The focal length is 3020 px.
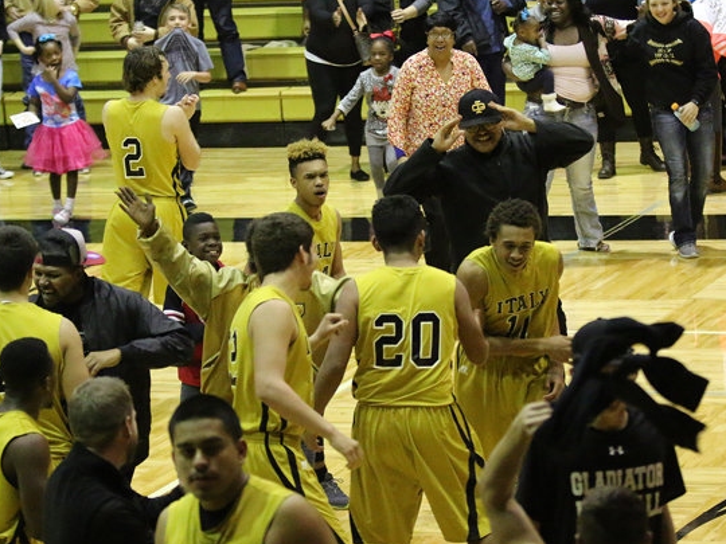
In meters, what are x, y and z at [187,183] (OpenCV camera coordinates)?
(-1.25, -0.63, 21.57)

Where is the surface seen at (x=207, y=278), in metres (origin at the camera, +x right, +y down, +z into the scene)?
(-0.59, 0.03, 11.46)

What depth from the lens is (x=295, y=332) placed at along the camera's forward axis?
994 cm

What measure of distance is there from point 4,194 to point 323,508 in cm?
2033

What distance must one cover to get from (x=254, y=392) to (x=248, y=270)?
2.15 meters

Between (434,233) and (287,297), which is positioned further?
(434,233)

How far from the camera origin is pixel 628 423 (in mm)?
8018

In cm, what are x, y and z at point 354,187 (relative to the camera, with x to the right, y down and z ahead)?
(-8, -80, 2846)

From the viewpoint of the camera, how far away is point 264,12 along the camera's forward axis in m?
35.2

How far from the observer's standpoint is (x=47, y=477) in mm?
9159

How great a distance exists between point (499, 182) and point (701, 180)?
8397 mm

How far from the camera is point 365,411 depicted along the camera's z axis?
11.1m

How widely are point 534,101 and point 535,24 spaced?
0.72m

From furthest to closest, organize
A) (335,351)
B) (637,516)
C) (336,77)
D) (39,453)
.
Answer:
(336,77) → (335,351) → (39,453) → (637,516)

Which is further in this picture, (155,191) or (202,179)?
(202,179)

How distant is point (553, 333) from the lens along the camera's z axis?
40.3 ft

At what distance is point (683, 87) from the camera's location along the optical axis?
69.6 feet

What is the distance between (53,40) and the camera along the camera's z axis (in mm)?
26198

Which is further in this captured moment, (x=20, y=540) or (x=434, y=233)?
(x=434, y=233)

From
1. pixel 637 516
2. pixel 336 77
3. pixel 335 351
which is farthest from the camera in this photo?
pixel 336 77

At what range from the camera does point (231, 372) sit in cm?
1025

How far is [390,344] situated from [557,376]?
1.41 m

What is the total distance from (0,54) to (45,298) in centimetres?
2075
